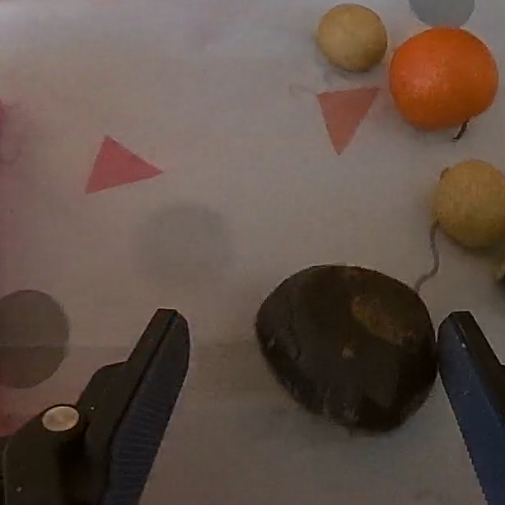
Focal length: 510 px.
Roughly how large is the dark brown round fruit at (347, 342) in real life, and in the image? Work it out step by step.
Physical size ≈ 4.4 cm
Endpoints: (262, 304), (433, 381)
Size in pixels = sqrt((433 - 262)^2 + (381 - 304)^2) = 188 px
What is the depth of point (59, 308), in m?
0.13
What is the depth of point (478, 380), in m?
0.09
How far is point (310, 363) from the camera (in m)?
0.10
